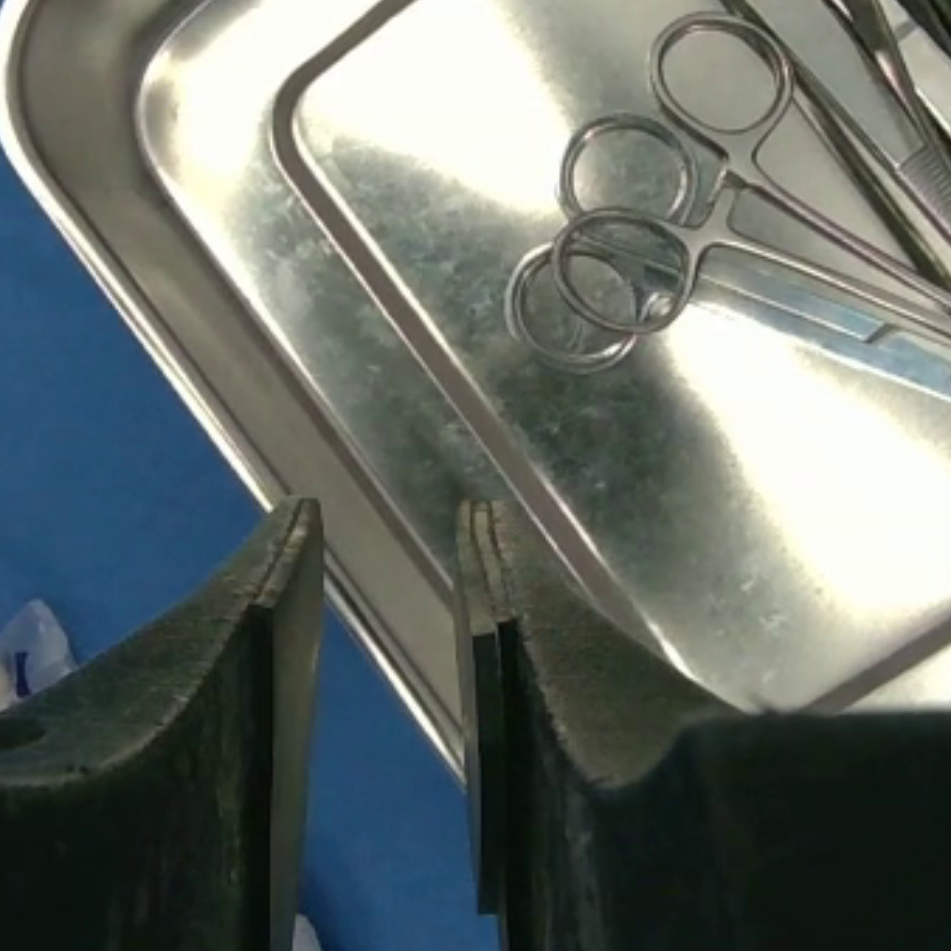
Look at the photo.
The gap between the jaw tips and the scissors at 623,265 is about 3.8 inches.
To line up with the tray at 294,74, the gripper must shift left.
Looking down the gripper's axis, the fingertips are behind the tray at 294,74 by 4.6 inches.
